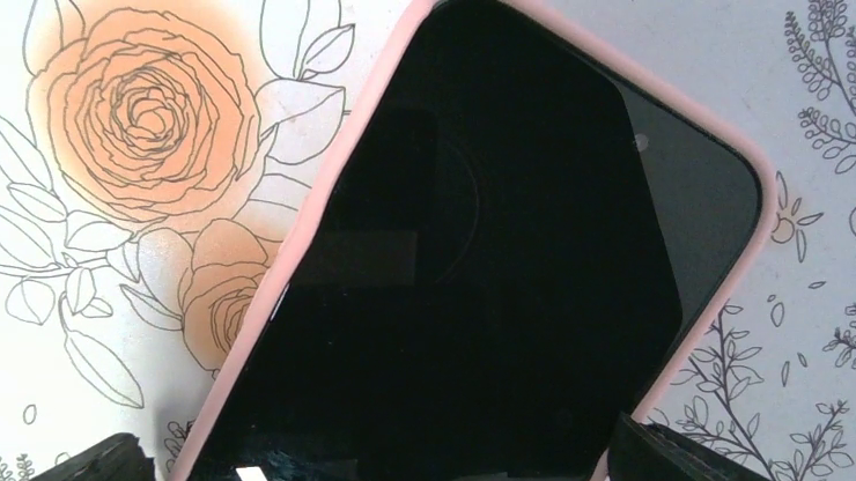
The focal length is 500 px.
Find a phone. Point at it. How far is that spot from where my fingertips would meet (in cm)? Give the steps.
Where the fingertips would meet: at (390, 458), depth ≈ 9.5 cm
Phone: at (530, 231), depth ≈ 9.5 cm
Ahead = object depth - fingertip depth = 9.5 - 9.5 = 0.0 cm
Right of the fingertips ≈ 2.7 cm
Down from the fingertips ≈ -4.3 cm
Total distance = √(ahead² + right² + down²) = √(0.0² + 2.7² + (-4.3)²) = 5.1 cm
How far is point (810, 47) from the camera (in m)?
0.093
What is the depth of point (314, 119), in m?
0.091
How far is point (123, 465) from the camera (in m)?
0.086
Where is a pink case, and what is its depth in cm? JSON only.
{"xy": [315, 202], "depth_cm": 9.4}
